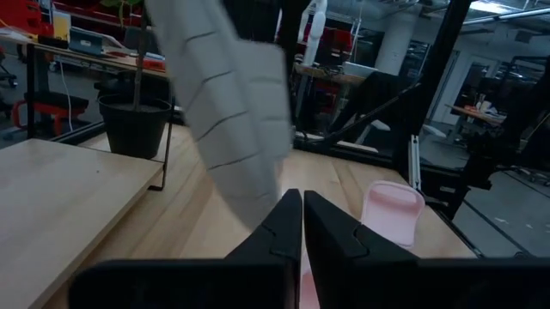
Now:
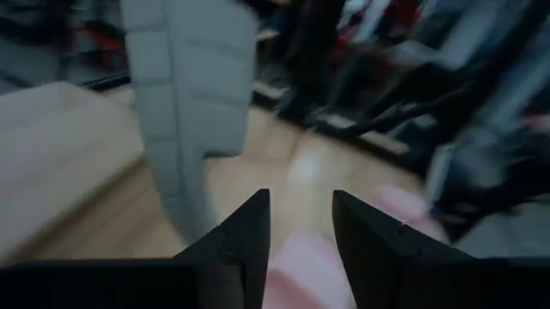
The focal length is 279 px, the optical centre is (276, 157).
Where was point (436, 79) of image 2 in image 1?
[381, 89]
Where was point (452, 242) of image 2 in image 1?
[446, 220]
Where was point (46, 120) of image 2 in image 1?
[28, 177]
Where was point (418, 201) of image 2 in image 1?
[407, 191]
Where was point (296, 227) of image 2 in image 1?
hidden
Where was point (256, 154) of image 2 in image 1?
hidden
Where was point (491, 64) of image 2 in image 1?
[432, 60]
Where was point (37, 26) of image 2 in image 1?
out of view
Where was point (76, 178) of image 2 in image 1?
[79, 226]
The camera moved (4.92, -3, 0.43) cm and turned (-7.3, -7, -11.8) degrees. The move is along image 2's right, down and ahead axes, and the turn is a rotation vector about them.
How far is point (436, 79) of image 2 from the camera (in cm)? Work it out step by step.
Match in image 1: (381, 89)
Lens distortion: small
With the camera's turn undone = (381, 89) rotated by (7.3, 7, 11.8) degrees = (444, 74)
Parallax in x = 444 - 436 = 8 px, too small to triangulate
Depth ≈ 198.6 cm
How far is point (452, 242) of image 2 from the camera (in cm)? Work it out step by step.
Match in image 1: (446, 220)
Lens distortion: small
With the camera's turn undone = (446, 220) rotated by (7.3, 7, 11.8) degrees = (476, 226)
Parallax in x = 476 - 452 = 24 px
Pixels from centre = 476 - 276 = 200 px
Depth = (focal length × move right - pixels from centre × move ahead) / parallax = (279 × 4.92 - 200 × 0.43) / 24 = (1372.68 - 86) / 24 = 1286.68 / 24 = 53.6 cm
